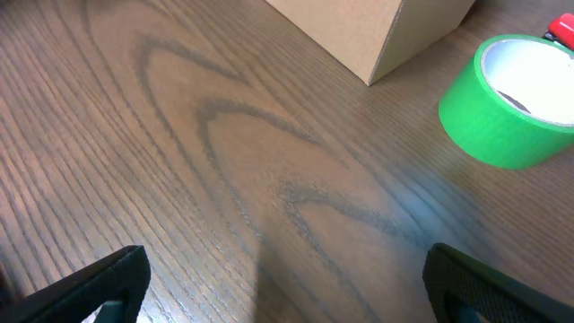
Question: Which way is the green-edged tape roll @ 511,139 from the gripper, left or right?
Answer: The green-edged tape roll @ 511,139? right.

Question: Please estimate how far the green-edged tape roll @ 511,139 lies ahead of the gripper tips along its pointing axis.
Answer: Something like 0.11 metres.

